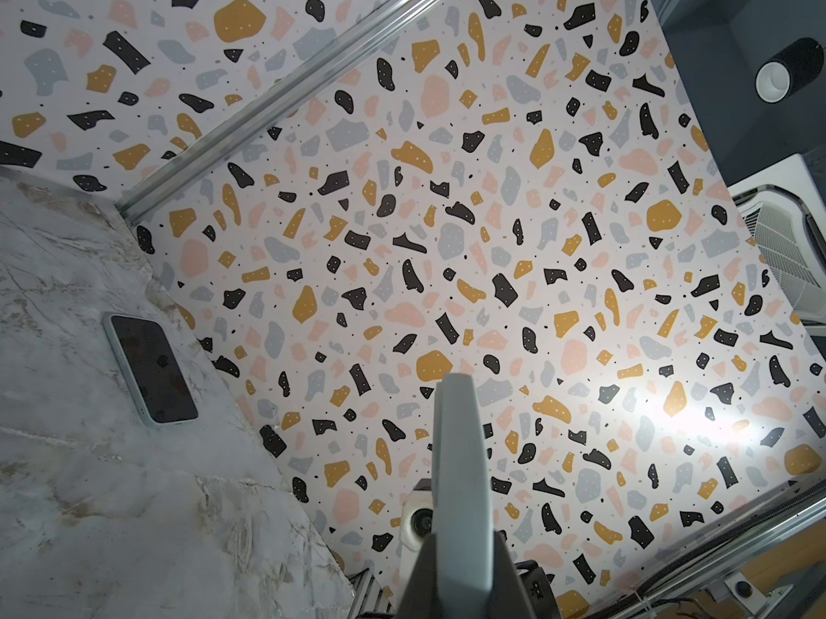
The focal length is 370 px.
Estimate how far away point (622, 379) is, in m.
0.703
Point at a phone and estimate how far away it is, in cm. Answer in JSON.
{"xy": [160, 392], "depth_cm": 47.3}
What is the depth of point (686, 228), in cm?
69.4
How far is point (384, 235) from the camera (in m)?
0.669
